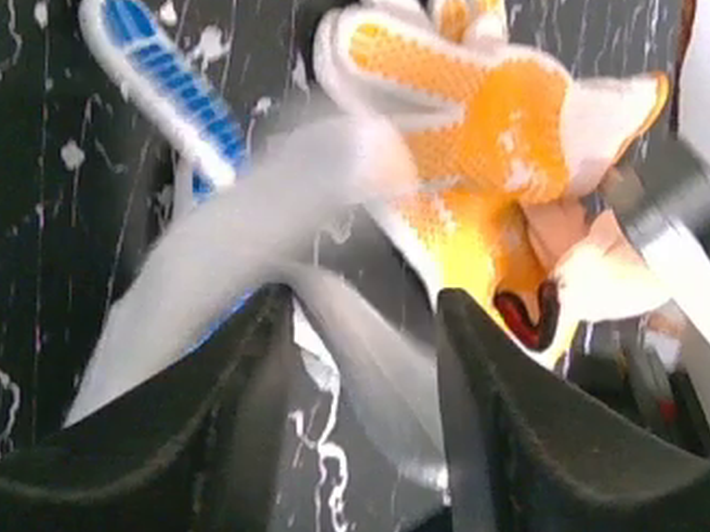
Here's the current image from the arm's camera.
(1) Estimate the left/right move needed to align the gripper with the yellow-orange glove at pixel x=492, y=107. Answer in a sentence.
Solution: That's 50 millimetres right.
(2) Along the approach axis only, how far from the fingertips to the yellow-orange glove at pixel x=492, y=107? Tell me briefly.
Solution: 170 millimetres along the approach axis.
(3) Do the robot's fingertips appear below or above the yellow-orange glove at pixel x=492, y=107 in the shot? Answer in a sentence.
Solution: The robot's fingertips appear below the yellow-orange glove at pixel x=492, y=107 in the shot.
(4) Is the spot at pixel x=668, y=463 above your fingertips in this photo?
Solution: No.
